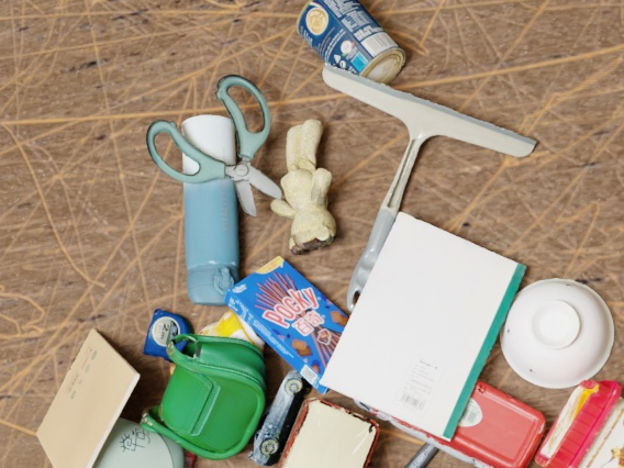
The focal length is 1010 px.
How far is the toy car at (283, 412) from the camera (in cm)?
111.4
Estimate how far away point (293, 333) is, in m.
1.10
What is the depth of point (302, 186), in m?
1.11
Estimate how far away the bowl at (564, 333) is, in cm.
104.1
